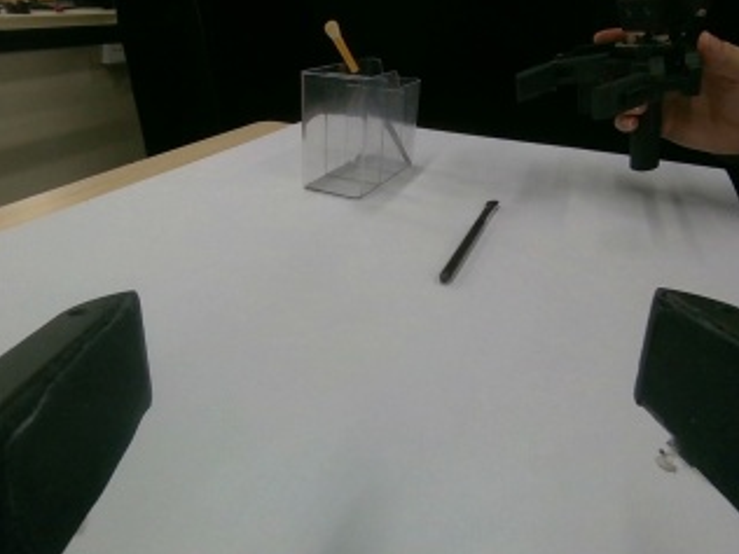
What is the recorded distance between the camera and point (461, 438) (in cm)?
21.4

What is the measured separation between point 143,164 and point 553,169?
1.458 ft

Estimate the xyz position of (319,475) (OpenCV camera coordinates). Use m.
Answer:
(-0.019, 0.075, 0.192)

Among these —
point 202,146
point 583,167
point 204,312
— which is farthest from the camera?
point 202,146

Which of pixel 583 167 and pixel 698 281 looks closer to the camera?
pixel 698 281

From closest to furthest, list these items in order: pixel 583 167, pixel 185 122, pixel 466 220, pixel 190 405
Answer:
pixel 190 405, pixel 466 220, pixel 583 167, pixel 185 122

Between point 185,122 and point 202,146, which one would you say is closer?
point 202,146

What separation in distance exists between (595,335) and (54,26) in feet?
4.314

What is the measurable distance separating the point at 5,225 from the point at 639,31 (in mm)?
542

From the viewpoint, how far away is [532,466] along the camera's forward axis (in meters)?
0.204

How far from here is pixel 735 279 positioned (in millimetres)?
354

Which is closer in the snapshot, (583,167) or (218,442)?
(218,442)

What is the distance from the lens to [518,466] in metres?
0.203

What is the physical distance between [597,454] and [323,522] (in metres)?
0.116

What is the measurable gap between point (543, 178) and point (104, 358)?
506 mm

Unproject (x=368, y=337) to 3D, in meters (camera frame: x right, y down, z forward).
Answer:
(-0.001, 0.032, 0.271)

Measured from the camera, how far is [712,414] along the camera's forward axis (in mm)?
82

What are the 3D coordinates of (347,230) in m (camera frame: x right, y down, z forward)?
(-0.017, -0.036, 0.387)

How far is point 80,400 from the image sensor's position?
0.065m

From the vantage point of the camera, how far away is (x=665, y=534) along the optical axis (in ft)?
0.600

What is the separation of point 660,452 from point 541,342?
7.7 cm

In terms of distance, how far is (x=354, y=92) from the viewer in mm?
402

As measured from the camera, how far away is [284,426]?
0.695 ft
